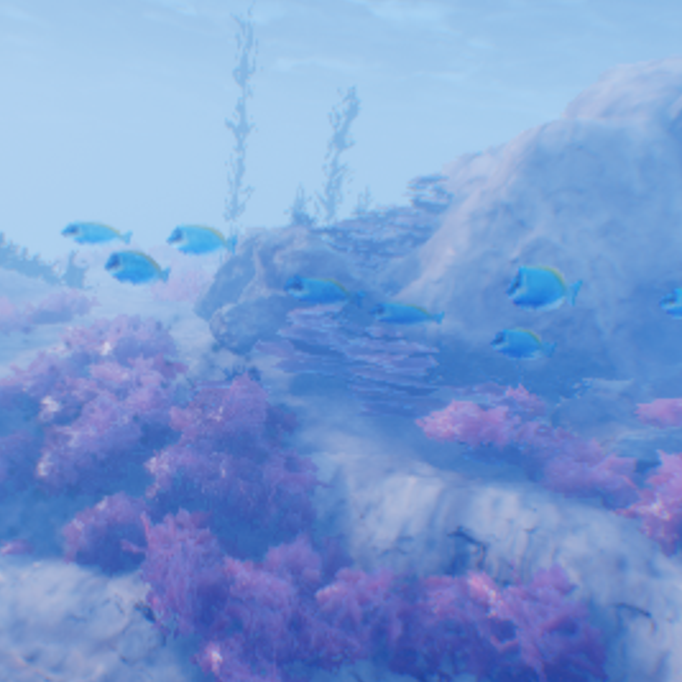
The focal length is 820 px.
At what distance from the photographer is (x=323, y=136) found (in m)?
78.0

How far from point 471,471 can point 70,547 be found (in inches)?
205

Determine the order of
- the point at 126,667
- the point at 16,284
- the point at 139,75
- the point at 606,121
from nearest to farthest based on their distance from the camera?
the point at 126,667, the point at 606,121, the point at 16,284, the point at 139,75

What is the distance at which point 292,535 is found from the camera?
970 centimetres

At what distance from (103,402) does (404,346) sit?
4.36m

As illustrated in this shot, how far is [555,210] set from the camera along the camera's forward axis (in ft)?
47.0

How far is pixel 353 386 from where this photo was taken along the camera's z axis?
1171cm

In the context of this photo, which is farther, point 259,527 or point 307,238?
point 307,238

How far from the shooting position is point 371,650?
851 cm

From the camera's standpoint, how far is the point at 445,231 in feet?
47.5

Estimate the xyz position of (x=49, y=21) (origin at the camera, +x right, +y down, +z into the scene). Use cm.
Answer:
(-1452, -1567, 3958)

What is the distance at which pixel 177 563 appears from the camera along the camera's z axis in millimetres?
8449

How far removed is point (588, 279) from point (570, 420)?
2.56m

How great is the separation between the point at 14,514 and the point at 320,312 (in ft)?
17.1

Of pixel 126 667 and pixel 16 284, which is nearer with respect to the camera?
pixel 126 667

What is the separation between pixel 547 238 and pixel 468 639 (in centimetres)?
727

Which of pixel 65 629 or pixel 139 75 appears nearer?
pixel 65 629

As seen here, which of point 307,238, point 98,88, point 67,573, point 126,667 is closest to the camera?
point 126,667

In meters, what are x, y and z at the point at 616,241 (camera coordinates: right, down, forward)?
(4.28, -1.53, 14.39)

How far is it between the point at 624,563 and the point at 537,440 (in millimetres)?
2579

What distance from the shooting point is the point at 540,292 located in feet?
27.6

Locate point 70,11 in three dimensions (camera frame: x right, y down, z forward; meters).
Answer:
(-12.67, -15.13, 37.27)

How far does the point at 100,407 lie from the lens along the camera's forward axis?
11.1 meters
